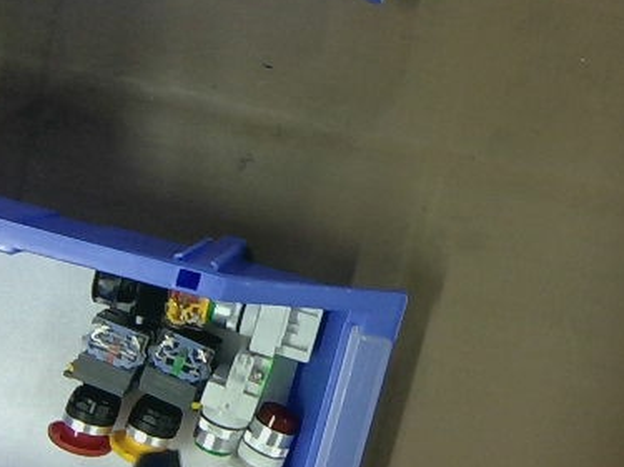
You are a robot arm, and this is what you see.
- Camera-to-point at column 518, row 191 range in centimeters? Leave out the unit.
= 46.7
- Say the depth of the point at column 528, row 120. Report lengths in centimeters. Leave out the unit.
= 46.2
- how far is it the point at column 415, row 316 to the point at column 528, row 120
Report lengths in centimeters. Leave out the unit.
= 14.0
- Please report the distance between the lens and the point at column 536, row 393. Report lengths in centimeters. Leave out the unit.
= 48.2
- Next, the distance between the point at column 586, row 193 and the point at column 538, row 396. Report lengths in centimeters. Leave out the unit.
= 13.1
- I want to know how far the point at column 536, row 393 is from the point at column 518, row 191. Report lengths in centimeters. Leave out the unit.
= 12.7
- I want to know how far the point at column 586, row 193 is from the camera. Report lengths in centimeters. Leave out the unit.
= 46.5
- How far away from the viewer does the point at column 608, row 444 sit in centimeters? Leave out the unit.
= 48.4
